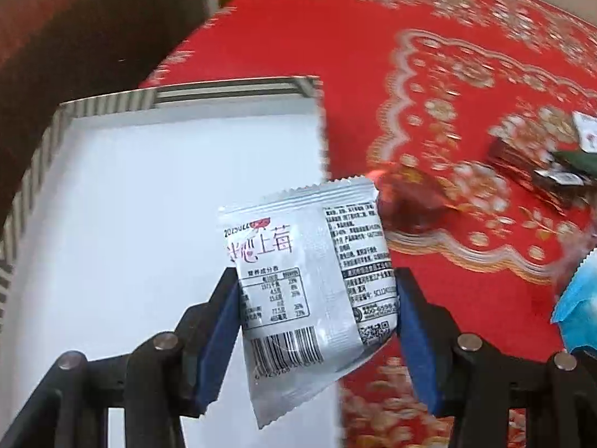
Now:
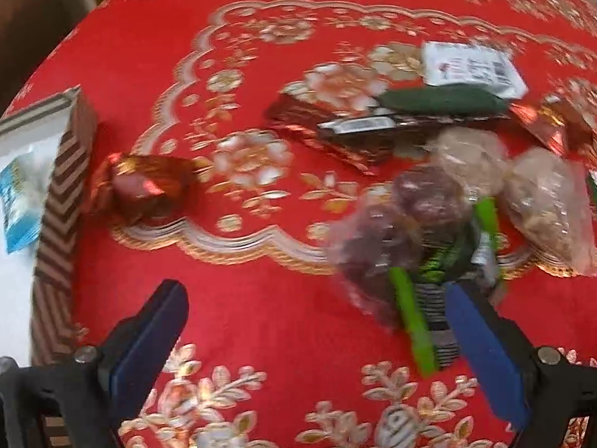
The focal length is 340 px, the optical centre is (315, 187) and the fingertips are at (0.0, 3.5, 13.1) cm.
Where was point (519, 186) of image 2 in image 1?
out of view
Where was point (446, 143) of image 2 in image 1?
out of view
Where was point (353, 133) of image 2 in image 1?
[566, 184]
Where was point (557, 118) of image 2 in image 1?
out of view
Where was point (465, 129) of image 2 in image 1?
out of view
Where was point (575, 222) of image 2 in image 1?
out of view
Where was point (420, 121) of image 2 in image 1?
[592, 181]
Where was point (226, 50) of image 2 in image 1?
[429, 78]
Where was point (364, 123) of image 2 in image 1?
[566, 177]
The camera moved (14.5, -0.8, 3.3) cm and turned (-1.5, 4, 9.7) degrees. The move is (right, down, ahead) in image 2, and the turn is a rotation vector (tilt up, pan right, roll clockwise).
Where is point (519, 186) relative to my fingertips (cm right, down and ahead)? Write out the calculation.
Same point in image 1: out of view, so can't triangulate
Depth by eye ≈ 15.8 cm
Right of the camera ≈ 10.9 cm
Down from the camera ≈ -0.1 cm
From the fingertips = (right, down, depth) - fingertips = (10.9, -0.1, 15.8) - (0.0, 3.5, 13.1) = (10.9, -3.6, 2.7) cm
Would closing now pinch that exact spot? no
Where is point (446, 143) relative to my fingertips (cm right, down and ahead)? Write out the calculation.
Same point in image 1: out of view, so can't triangulate
Depth by eye ≈ 17.7 cm
Right of the camera ≈ 7.2 cm
Down from the camera ≈ -2.5 cm
From the fingertips = (right, down, depth) - fingertips = (7.2, -2.5, 17.7) - (0.0, 3.5, 13.1) = (7.2, -6.0, 4.6) cm
Would closing now pinch that exact spot? no
